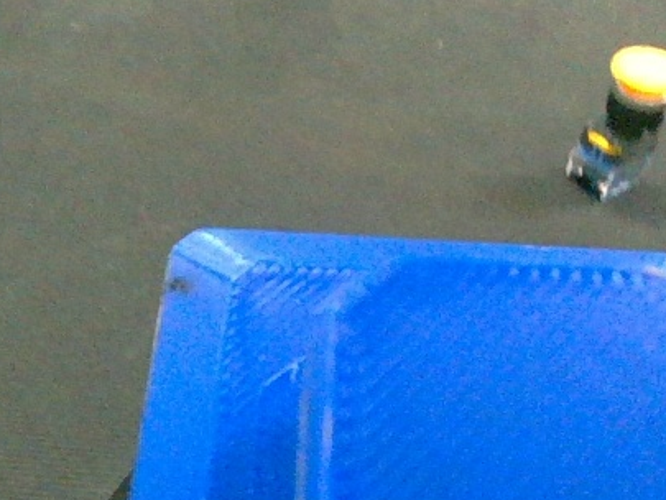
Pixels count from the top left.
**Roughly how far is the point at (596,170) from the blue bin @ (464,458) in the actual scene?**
36.2 centimetres

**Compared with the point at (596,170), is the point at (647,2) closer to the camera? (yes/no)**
No

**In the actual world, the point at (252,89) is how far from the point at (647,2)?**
39.0 centimetres

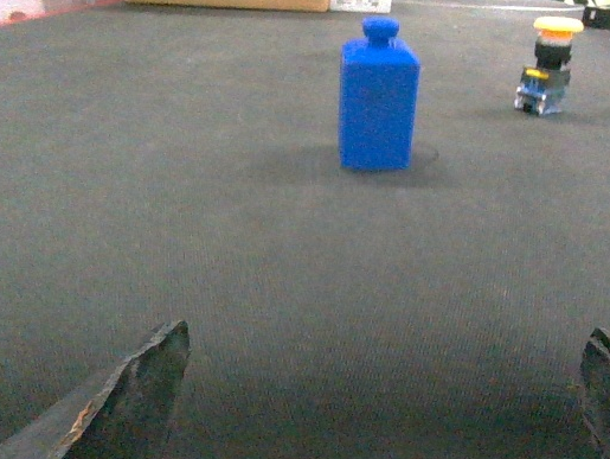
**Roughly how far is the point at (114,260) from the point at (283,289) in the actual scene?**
8.6 centimetres

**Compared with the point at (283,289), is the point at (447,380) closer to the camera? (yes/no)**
Yes

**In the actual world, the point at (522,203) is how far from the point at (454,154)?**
7.8 centimetres

